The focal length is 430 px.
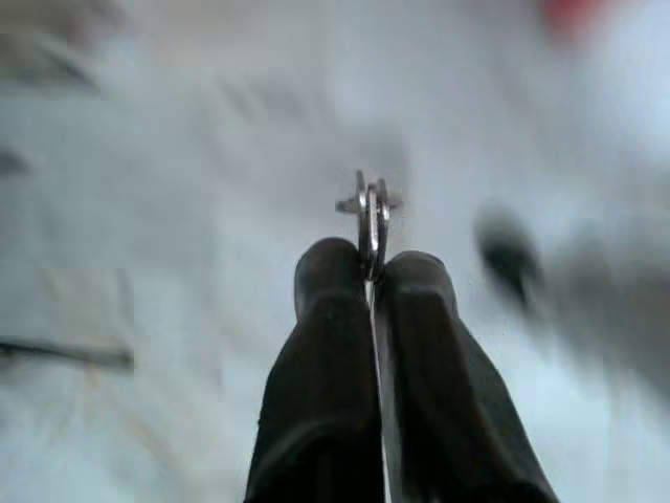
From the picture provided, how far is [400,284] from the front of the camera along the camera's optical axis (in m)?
0.081

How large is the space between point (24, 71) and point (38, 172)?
24.8cm

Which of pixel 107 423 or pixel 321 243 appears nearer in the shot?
pixel 321 243

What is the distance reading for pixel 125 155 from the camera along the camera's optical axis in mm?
891

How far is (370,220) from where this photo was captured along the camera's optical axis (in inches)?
3.59

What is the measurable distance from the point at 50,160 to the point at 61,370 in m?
0.439

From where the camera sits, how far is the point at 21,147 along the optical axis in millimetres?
917

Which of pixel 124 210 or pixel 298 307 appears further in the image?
pixel 124 210

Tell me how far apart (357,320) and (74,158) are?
40.44 inches

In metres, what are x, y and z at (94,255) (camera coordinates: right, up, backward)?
(-0.495, -0.011, -0.858)

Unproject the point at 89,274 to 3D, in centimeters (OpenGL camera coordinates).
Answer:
(-50.4, -4.9, -85.4)

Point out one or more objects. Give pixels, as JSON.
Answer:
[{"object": "thin metal key ring", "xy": [369, 204]}]

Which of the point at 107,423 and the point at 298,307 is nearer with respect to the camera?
the point at 298,307

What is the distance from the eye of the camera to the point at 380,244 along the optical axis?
0.091 m

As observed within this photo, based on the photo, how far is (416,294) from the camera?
0.248ft

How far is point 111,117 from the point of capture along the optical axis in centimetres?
90.4

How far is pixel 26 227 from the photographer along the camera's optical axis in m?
0.885

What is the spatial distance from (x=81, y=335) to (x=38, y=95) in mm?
547
